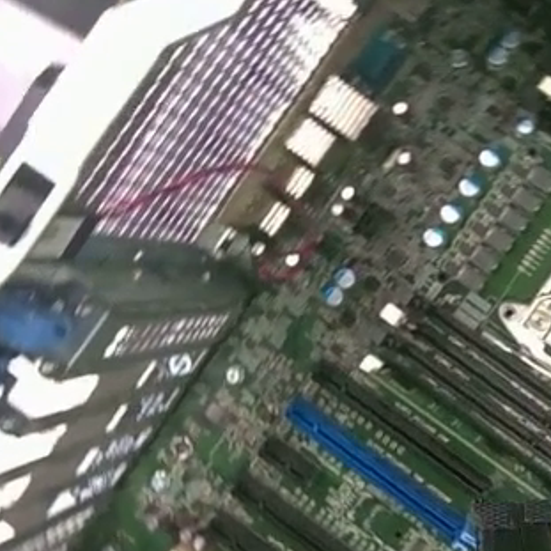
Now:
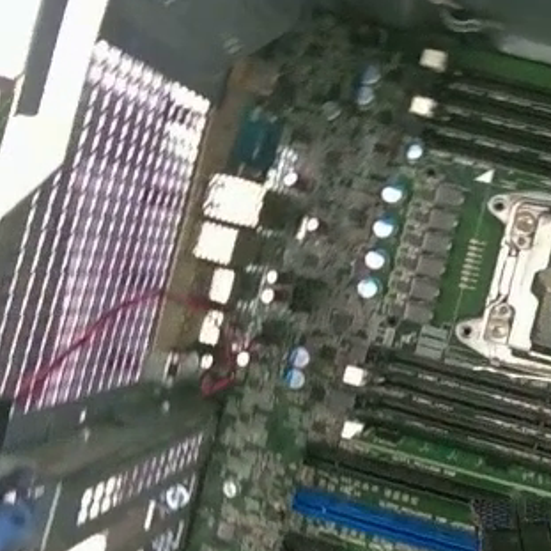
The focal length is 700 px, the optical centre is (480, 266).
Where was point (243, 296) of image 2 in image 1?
[312, 201]
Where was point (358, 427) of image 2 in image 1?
[377, 364]
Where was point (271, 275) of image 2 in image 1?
[347, 191]
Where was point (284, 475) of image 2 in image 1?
[288, 382]
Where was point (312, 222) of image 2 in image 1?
[404, 156]
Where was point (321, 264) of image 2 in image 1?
[396, 198]
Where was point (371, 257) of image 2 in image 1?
[447, 210]
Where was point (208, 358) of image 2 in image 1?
[259, 246]
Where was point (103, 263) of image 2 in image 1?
[213, 121]
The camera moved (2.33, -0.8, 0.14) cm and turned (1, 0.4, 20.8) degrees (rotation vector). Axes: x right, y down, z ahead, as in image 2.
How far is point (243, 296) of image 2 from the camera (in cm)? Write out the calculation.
In image 1: (312, 201)
Lens distortion: small
Without the rotation = (312, 201) rotated by (-1, -0.4, -20.8) degrees = (297, 278)
Disparity in x = 297 - 243 = 54 px
Pixels from centre = 297 - 480 = -183 px
Depth = (focal length · move right - pixels from centre · move ahead) / disparity = (700 · 2.33 - (-183) · 0.14) / 54 = (1631 - (-25.62)) / 54 = 1656.62 / 54 = 30.7 cm
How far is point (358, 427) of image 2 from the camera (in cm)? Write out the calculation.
In image 1: (377, 364)
Lens distortion: small
Without the rotation = (377, 364) rotated by (-1, -0.4, -20.8) degrees = (416, 408)
Disparity in x = 416 - 358 = 58 px
Pixels from centre = 416 - 480 = -64 px
Depth = (focal length · move right - pixels from centre · move ahead) / disparity = (700 · 2.33 - (-64) · 0.14) / 58 = (1631 - (-8.96)) / 58 = 1639.96 / 58 = 28.3 cm
